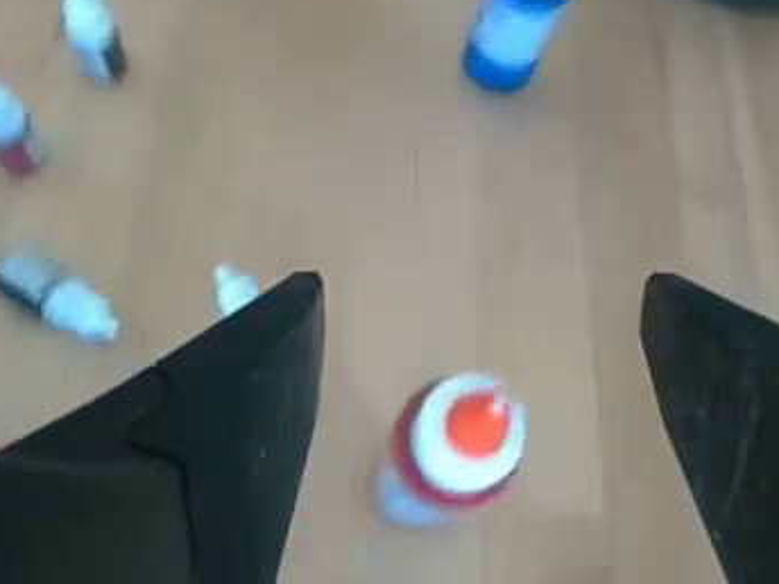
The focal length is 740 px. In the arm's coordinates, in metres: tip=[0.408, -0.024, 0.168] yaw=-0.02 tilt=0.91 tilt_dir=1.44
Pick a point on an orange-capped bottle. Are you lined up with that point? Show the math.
Orange-capped bottle: at (456, 447)
Where the gripper would land if lowered straight down: (385, 498)
Offset right in the picture ≈ 0.008 m
Offset up in the picture ≈ -0.001 m
Picture right, in the arm's axes = (cos(yaw), sin(yaw)) = (cos(-0.02), sin(-0.02)) = (1.000, -0.020)
Picture up, in the arm's axes = (-sin(yaw), cos(yaw)) = (0.020, 1.000)
Move = offset right × picture right + offset up × picture up = 0.008 × (1.000, -0.020) + (-0.001) × (0.020, 1.000) = (0.008, -0.001) m
Target = tip + move = (0.408, -0.024) + (0.008, -0.001) = (0.416, -0.025) m
Distance to move = √(0.008² + (-0.001)²) = 0.008 m
Lined up (within 0.02 m)? 0.008 < 0.02, so yes
